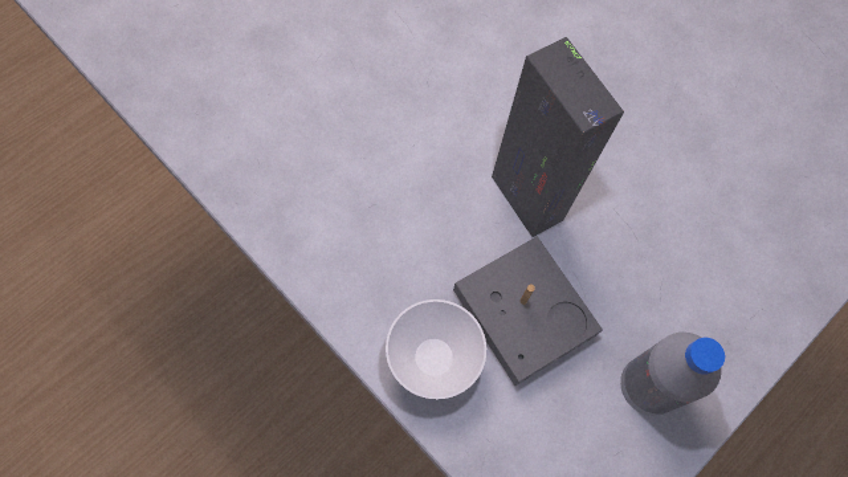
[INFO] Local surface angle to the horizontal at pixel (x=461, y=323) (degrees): 58
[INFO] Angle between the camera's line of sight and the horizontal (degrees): 68
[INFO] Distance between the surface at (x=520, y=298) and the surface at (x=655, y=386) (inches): 6.5
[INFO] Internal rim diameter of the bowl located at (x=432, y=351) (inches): 3.8
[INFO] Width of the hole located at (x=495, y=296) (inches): 0.5
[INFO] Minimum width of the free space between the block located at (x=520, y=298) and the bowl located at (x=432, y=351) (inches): 0.6
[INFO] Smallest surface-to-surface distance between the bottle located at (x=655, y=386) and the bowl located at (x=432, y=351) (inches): 5.8
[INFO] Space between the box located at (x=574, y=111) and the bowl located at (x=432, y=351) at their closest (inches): 5.0
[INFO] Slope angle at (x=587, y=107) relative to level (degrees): 0
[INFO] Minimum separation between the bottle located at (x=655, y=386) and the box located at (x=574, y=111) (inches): 6.7
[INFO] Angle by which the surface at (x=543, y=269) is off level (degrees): 0
